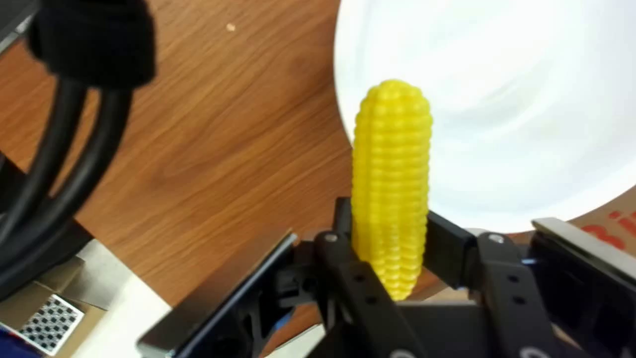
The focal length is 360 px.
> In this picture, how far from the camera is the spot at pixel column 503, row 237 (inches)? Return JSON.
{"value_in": 4.9}
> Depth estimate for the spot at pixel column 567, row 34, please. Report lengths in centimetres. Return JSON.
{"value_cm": 22.9}
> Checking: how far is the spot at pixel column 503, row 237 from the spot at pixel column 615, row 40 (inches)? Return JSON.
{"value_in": 7.0}
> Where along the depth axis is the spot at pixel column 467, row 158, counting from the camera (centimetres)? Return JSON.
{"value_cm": 24.8}
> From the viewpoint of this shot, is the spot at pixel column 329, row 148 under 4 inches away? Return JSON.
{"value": false}
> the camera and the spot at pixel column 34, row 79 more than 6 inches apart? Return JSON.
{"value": true}
